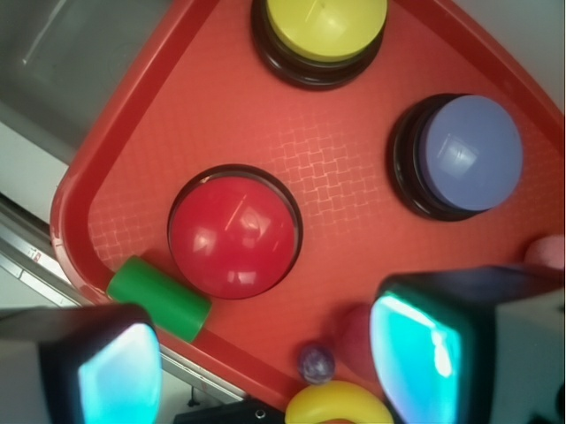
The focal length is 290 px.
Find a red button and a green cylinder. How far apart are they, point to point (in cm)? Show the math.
Red button: at (234, 227), depth ≈ 15.4 cm
Green cylinder: at (175, 308), depth ≈ 17.0 cm
Difference across the image ≈ 6.1 cm
Depth difference = 17.0 - 15.4 = 1.6 cm
Distance = √(difference across the image² + depth difference²) = √(6.1² + 1.6²) = 6.3 cm
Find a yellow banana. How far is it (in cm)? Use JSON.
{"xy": [334, 399], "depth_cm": 18.3}
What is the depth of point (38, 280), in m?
0.18
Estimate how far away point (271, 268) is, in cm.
16.1
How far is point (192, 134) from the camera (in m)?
0.19
